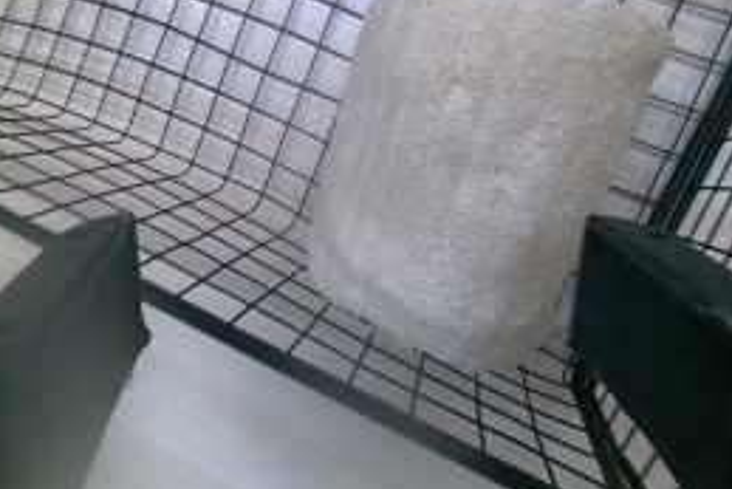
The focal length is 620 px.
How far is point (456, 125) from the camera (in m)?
0.120
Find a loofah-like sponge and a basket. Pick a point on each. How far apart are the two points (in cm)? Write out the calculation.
Loofah-like sponge: pixel (504, 63), depth ≈ 11.6 cm
Basket: pixel (66, 38), depth ≈ 21.7 cm
Offset in the image plane ≈ 12.6 cm
Depth offset = 21.7 - 11.6 = 10.1 cm
Distance = √(offset in the image plane² + depth offset²) = √(12.6² + 10.1²) = 16.1 cm
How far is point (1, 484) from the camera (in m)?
0.066
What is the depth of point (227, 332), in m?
0.118
